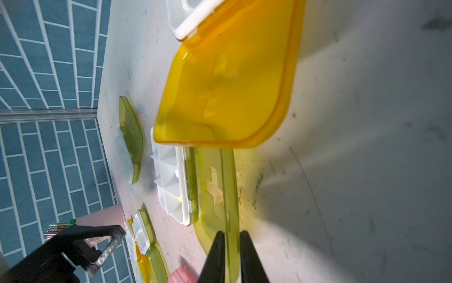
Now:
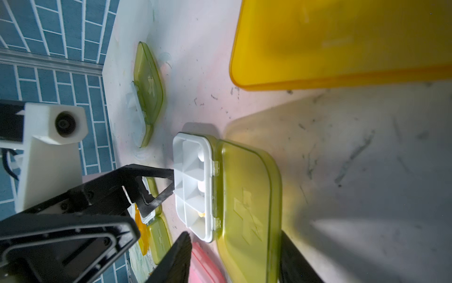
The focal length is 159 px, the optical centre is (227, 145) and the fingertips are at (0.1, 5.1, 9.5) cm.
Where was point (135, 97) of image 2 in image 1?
[122, 141]
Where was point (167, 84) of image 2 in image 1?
[144, 129]
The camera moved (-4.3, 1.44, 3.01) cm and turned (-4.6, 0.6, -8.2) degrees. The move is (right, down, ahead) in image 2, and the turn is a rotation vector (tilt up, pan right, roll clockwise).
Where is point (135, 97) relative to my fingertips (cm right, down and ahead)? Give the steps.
In image 1: (122, 141)
Lens distortion: small, but non-square pixels can throw off triangulation
Depth by eye ≈ 26.3 cm
Right of the camera ≈ -15.2 cm
Down from the camera ≈ -7.4 cm
From the fingertips = (right, down, depth) − fingertips = (-15.2, -7.4, 26.3) − (0.1, 5.1, 9.5) = (-15.3, -12.5, 16.8) cm
Between the fingers? no
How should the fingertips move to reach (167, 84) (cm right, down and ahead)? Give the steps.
In image 1: (144, 129)
Lens distortion: small
Without the rotation = (144, 129) rotated by (4.6, -0.6, 8.2) degrees = (145, 104)
Parallax in x = 145 − 167 = -22 px
Pixels from centre = 145 − 227 = -82 px
Depth = (focal length × move right − pixels from centre × move ahead) / parallax = (159 × (-4.3) − (-82) × 3.01) / (-22) = (-683.7 − (-246.82)) / (-22) = -436.88 / (-22) = 19.9 cm
Right of the camera ≈ -7.6 cm
Down from the camera ≈ -7.2 cm
From the fingertips = (right, down, depth) − fingertips = (-7.6, -7.2, 19.9) − (0.1, 5.1, 9.5) = (-7.7, -12.3, 10.4) cm
Between the fingers? no
